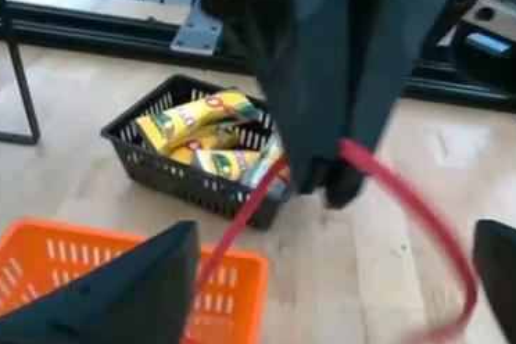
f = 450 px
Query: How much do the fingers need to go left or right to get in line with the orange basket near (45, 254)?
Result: My estimate is 16.6 centimeters left.
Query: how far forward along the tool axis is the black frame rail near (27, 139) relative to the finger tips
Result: Around 29.9 centimeters to go.
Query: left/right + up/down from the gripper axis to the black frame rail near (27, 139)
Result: Go 26.0 centimeters left and 7.1 centimeters down.
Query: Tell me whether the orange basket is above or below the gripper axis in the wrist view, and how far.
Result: Move 9.7 centimeters down.
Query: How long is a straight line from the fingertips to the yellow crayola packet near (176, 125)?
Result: Roughly 27.4 centimeters.
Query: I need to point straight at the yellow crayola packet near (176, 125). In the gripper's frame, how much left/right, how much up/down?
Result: Go 10.4 centimeters left and 4.4 centimeters down.
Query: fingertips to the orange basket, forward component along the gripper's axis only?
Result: It's 14.4 centimeters.
